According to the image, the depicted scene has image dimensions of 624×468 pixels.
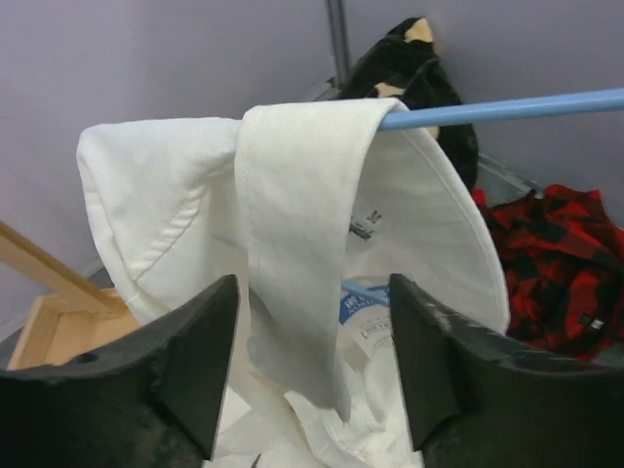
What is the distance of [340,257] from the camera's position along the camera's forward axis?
114 millimetres

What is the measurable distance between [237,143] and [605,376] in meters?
0.10

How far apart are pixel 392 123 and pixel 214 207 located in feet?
0.24

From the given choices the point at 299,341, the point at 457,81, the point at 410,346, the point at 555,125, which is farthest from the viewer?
the point at 457,81

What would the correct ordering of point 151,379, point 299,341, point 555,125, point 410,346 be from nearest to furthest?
point 151,379, point 410,346, point 299,341, point 555,125

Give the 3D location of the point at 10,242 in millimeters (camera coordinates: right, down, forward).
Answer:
(-352, 10, 430)

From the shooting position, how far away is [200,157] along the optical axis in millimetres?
126

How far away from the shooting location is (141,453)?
0.07 metres

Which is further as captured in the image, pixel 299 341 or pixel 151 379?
pixel 299 341

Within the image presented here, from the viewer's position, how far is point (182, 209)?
0.451ft

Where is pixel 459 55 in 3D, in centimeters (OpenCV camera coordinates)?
(24.0, -30.2, 64.0)

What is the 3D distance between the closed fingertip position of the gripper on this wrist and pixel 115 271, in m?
0.08

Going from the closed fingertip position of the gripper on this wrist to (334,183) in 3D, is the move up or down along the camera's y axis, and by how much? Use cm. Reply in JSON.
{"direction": "up", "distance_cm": 3.3}

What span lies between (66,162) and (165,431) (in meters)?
0.62

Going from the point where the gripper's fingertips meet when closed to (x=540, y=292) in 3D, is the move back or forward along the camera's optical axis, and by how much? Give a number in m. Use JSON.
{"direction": "forward", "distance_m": 0.311}

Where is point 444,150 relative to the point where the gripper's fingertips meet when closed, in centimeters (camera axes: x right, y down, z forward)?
(15.8, -12.2, 32.1)

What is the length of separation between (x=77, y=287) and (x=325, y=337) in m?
0.53

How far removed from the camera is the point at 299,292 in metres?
0.13

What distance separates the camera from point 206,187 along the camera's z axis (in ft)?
0.44

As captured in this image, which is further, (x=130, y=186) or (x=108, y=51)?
(x=108, y=51)

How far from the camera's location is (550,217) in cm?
54.2

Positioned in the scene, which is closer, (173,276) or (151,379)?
(151,379)

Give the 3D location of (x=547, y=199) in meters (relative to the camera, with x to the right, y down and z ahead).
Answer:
(0.355, -0.053, 0.584)

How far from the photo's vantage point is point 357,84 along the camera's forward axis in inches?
23.72

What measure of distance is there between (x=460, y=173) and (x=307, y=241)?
41.0 centimetres

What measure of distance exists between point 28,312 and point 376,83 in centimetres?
71.9

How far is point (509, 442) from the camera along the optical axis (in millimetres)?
61
